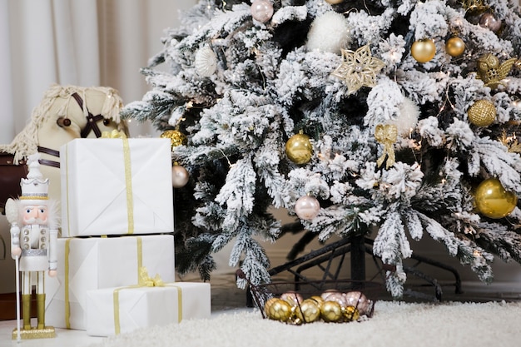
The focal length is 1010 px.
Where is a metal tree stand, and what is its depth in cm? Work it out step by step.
Pixel: (359, 269)
Edges: (269, 270), (460, 279)
Size in the image = √((460 − 269)² + (279 − 270)²) = 191 px
Physical size ≈ 54.6 cm
Depth = focal length × physical size ÷ size in the image = 1010 × 54.6 ÷ 191 = 288.7 cm
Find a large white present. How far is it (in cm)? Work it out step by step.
Pixel: (101, 271)
Edges: (47, 298), (173, 236)
Size in the image = √((173 − 47)² + (298 − 236)²) = 140 px
Physical size ≈ 36.5 cm
Depth = focal length × physical size ÷ size in the image = 1010 × 36.5 ÷ 140 = 263.3 cm
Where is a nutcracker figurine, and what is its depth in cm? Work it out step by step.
Pixel: (32, 247)
Edges: (32, 156), (32, 337)
Size in the image = 337 − 156 = 181 px
Physical size ≈ 45.4 cm
Depth = focal length × physical size ÷ size in the image = 1010 × 45.4 ÷ 181 = 253.3 cm
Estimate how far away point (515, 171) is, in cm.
264.5
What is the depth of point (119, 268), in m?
2.597
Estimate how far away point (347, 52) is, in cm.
268.4
